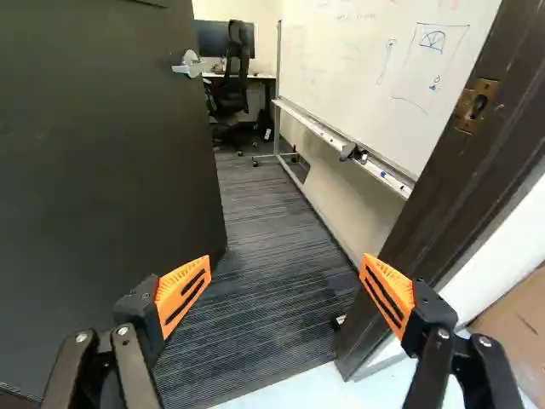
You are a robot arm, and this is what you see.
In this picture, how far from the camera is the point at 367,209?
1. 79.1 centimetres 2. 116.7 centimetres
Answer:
2. 116.7 centimetres
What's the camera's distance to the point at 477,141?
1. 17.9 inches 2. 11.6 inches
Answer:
2. 11.6 inches
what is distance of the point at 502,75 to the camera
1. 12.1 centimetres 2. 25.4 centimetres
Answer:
2. 25.4 centimetres
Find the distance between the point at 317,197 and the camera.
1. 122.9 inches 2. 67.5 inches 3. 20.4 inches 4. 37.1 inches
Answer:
2. 67.5 inches
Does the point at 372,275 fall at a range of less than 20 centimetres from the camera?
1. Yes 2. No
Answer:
1. Yes
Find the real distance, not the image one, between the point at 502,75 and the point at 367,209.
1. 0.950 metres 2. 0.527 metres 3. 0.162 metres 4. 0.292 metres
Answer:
1. 0.950 metres
